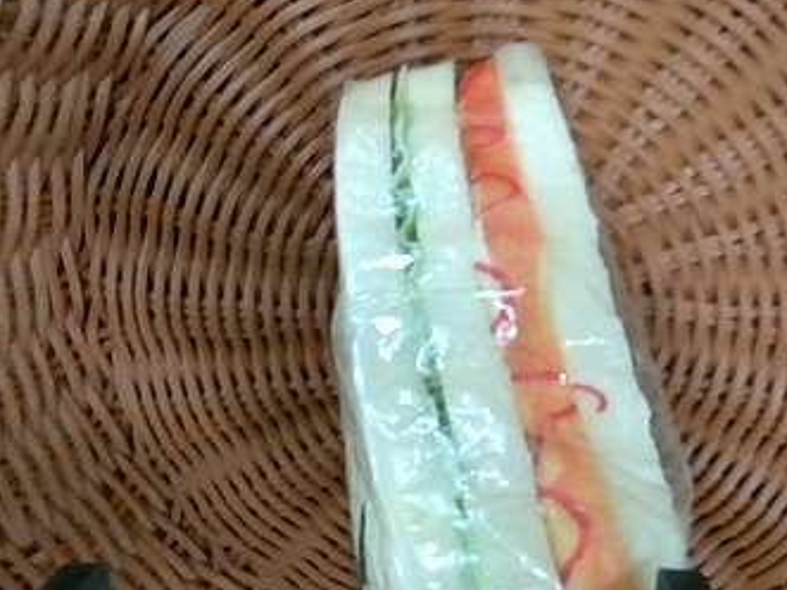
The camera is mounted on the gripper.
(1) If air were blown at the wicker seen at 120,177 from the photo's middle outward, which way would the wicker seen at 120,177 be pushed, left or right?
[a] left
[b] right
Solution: [a] left
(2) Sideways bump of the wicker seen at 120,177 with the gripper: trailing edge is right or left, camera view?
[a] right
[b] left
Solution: [a] right
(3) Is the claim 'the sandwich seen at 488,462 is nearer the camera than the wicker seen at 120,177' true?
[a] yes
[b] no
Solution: [a] yes
